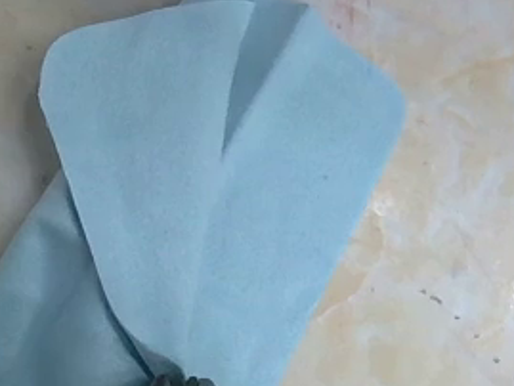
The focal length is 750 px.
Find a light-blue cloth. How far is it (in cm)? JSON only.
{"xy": [224, 134], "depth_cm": 15.7}
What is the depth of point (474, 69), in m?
0.179
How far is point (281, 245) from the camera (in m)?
0.168
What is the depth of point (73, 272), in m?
0.152
